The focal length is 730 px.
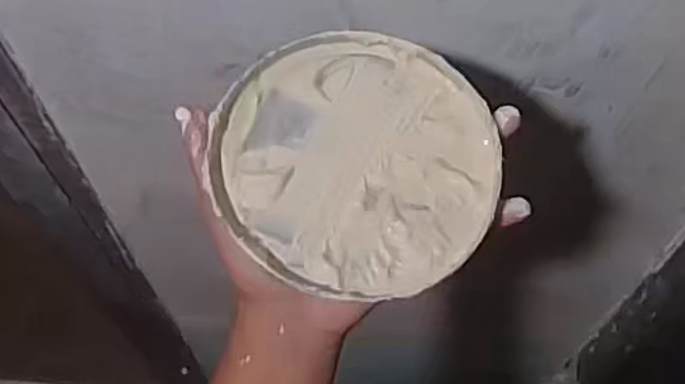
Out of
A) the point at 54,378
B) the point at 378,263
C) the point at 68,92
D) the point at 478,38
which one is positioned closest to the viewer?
the point at 378,263

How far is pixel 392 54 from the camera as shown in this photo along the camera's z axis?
411mm

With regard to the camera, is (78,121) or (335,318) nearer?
(335,318)

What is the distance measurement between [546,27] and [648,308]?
1.357 feet

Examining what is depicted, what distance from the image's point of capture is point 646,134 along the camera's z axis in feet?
1.868

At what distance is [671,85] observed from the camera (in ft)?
1.683

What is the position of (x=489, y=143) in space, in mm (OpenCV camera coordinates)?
(78, -26, 386)

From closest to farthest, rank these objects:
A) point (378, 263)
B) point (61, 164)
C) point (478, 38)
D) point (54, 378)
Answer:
point (378, 263) → point (478, 38) → point (61, 164) → point (54, 378)

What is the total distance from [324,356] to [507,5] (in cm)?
24.5

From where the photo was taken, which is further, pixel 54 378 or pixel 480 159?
pixel 54 378

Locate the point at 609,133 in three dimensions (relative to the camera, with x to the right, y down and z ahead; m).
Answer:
(0.209, -0.046, 0.568)

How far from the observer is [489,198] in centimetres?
38.0

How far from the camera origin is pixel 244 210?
0.375 meters

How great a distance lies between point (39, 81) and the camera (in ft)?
1.887

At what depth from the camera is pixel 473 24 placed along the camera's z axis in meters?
0.470

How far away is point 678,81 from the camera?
50.9cm

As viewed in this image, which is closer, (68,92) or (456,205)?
(456,205)

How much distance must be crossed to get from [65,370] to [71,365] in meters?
0.021

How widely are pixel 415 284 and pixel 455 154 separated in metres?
0.076

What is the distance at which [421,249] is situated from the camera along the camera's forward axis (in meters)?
0.370

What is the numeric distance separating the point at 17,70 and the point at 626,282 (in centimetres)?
65.5

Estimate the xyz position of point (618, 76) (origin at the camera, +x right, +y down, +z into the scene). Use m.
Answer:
(0.194, -0.081, 0.511)

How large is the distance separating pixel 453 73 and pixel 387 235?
99mm
